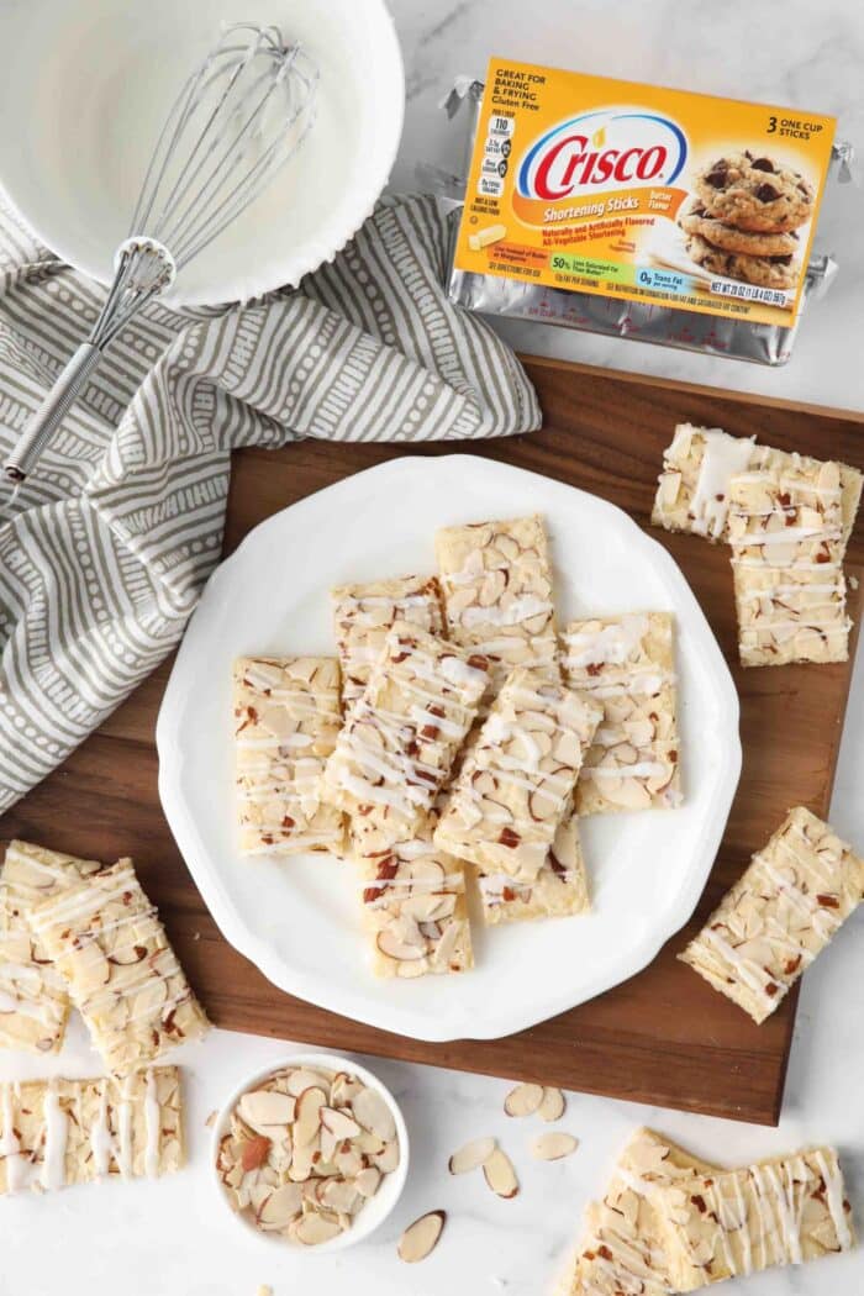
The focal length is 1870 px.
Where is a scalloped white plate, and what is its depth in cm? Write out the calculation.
Position in the image: (317, 885)
Edges: (296, 507), (581, 1000)
Size in pixels = sqrt((581 - 296)^2 + (1000 - 507)^2) = 569 px
Actual size: about 26.6 cm
Distance = focal length * actual size / size in pixels = 1870 * 26.6 / 569 = 87.4 cm
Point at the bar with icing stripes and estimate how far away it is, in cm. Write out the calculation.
Position in the image: (404, 733)
Edges: (356, 837), (443, 641)
Size in pixels = sqrt((443 - 356)^2 + (837 - 641)^2) = 214 px
Actual size: about 9.8 cm
Distance = focal length * actual size / size in pixels = 1870 * 9.8 / 214 = 85.6 cm
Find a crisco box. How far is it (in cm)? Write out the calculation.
Position in the image: (639, 209)
Edges: (467, 178), (811, 240)
Size in pixels = sqrt((811 - 467)^2 + (240 - 178)^2) = 350 px
Actual size: about 15.7 cm
Distance = focal length * actual size / size in pixels = 1870 * 15.7 / 350 = 83.9 cm
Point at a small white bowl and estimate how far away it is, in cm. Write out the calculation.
Position in the image: (373, 1202)
Edges: (262, 1070), (373, 1232)
Size in pixels = sqrt((373 - 262)^2 + (1232 - 1070)^2) = 196 px
Actual size: about 9.3 cm
Distance = focal length * actual size / size in pixels = 1870 * 9.3 / 196 = 88.7 cm
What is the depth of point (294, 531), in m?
0.874
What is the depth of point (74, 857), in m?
0.883
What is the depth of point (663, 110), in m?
0.830
